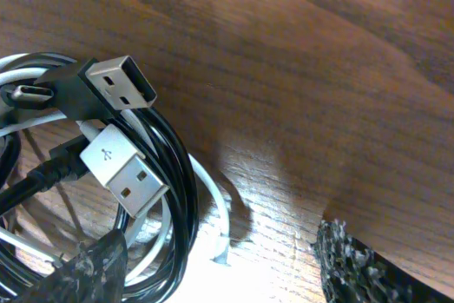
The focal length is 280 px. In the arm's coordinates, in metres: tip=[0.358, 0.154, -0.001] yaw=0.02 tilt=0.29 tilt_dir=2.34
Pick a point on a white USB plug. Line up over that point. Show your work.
White USB plug: at (112, 157)
Where the gripper would land: (220, 242)
Error right in the picture ≈ -0.029 m
Error up in the picture ≈ 0.036 m
Picture right, in the arm's axes = (cos(yaw), sin(yaw)) = (cos(0.02), sin(0.02)) = (1.000, 0.020)
Picture up, in the arm's axes = (-sin(yaw), cos(yaw)) = (-0.020, 1.000)
Move = error right · picture right + error up · picture up = -0.029 · (1.000, 0.020) + 0.036 · (-0.020, 1.000) = (-0.030, 0.035) m
New position = tip + move = (0.358, 0.154) + (-0.030, 0.035) = (0.328, 0.189) m
Length of the move = √((-0.030)² + 0.035²) = 0.046 m
Lined up before the move (within 0.02 m)? 0.046 ≥ 0.02, so no
